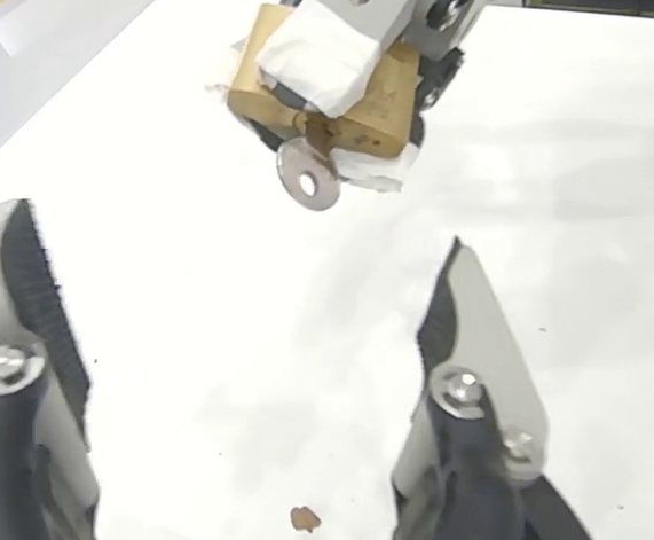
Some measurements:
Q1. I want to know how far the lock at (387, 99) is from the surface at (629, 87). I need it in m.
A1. about 0.46 metres

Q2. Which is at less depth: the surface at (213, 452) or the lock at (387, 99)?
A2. the lock at (387, 99)

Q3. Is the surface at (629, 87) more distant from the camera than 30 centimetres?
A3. yes

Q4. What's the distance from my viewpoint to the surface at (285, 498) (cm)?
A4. about 27 centimetres

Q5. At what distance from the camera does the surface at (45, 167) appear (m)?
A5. about 0.43 metres

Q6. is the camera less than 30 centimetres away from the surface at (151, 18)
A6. no

